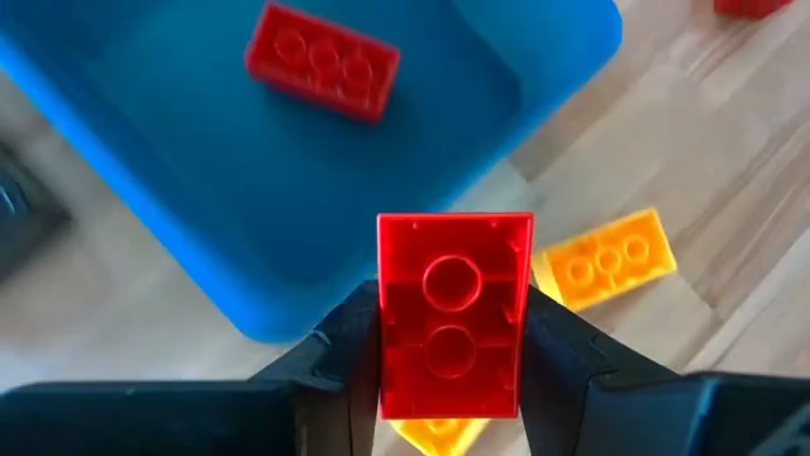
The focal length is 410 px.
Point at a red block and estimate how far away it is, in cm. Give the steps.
Location: (454, 310)
Endpoints: (455, 213), (455, 418)
Apparent size = 418 - 213 = 205 px
Actual size: about 4.6 cm
Distance from the camera = focal length * actual size / apparent size = 410 * 4.6 / 205 = 9.2 cm
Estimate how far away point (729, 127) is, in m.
0.242
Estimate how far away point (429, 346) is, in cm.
8.9
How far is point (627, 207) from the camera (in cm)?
23.0
